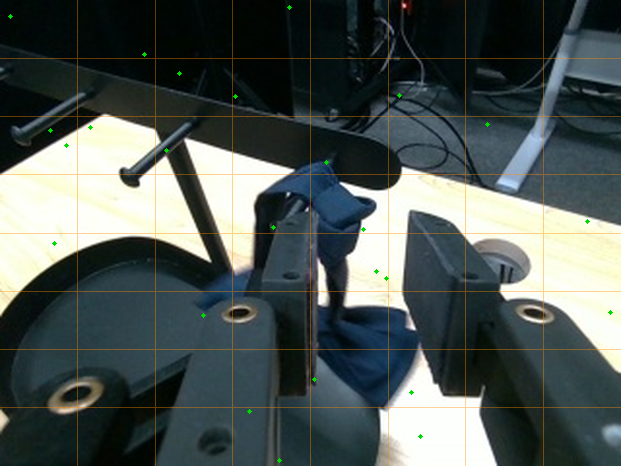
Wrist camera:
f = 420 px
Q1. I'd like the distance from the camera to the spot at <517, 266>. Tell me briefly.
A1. Around 13.4 inches.

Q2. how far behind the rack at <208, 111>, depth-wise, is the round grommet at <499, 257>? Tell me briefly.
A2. It's 7.1 inches farther away.

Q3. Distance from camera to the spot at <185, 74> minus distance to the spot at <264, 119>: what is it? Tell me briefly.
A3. By about 51.3 inches.

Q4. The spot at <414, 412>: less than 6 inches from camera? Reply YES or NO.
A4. NO

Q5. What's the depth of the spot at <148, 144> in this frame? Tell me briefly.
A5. Its depth is about 20.7 inches.

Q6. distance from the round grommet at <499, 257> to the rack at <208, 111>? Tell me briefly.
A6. Estimated: 11.1 inches.

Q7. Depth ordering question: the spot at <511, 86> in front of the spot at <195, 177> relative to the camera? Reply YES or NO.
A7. NO

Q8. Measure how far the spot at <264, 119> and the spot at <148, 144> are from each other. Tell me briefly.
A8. Just about 16.2 inches.

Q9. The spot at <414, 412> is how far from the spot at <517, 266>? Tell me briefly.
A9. It's about 6.2 inches.

